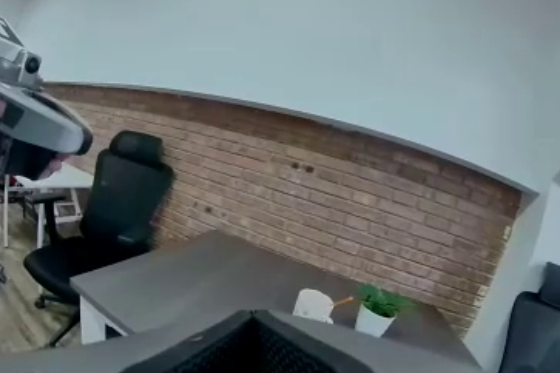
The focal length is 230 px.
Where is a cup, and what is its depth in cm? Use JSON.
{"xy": [313, 305], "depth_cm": 58.0}
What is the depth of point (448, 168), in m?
0.878
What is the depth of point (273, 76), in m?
0.954
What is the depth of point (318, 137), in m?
1.043
